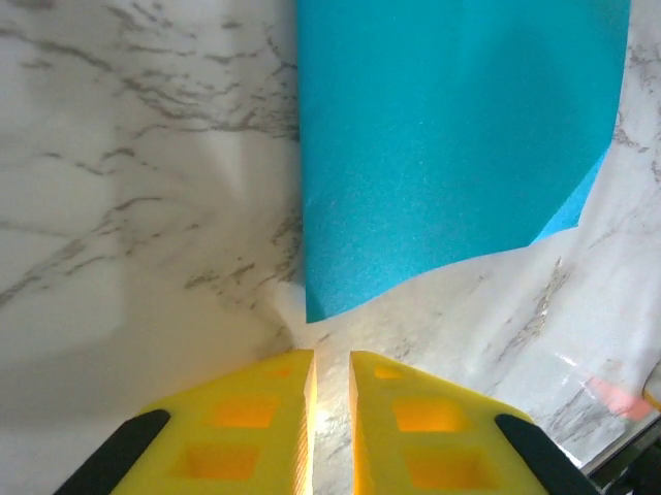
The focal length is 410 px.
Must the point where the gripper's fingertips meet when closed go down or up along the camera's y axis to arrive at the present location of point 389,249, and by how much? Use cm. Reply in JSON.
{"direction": "up", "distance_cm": 2.9}

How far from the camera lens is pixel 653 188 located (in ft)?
0.532

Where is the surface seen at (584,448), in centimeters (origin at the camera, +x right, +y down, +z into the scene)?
(17.2, 13.7, 27.0)

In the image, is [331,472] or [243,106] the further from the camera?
[331,472]

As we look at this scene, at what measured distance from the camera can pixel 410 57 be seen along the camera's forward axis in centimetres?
7.4

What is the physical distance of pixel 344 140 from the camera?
0.074 meters

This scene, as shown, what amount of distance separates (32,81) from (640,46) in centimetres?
15.0

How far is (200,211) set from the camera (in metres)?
0.066

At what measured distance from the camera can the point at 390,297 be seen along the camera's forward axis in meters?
0.100

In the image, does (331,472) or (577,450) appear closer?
(331,472)

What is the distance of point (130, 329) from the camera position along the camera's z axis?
6.7 centimetres

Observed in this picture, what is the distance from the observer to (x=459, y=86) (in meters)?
0.083

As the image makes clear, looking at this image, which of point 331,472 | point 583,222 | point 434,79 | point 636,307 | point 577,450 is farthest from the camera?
point 577,450

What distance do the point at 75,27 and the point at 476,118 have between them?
76 mm

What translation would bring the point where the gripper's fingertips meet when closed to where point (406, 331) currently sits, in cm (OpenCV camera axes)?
(2.0, -0.7, 1.3)

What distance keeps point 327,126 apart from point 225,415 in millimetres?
54

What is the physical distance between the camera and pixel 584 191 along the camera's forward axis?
5.01 inches

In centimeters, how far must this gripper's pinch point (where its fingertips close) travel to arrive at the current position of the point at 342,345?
0.6

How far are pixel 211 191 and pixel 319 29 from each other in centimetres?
3.1

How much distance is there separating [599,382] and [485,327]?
0.492 ft

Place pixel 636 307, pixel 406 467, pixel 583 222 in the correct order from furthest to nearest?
pixel 636 307 → pixel 583 222 → pixel 406 467

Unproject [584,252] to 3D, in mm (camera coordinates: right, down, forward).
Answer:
(95, 2, 150)

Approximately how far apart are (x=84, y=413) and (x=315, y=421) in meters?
0.054

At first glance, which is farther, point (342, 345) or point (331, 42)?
point (342, 345)

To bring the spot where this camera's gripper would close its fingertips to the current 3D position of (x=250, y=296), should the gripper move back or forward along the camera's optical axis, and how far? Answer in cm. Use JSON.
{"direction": "back", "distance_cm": 1.8}

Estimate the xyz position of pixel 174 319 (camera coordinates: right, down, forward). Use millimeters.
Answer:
(-27, 13, 70)

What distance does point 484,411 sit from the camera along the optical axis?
64 millimetres
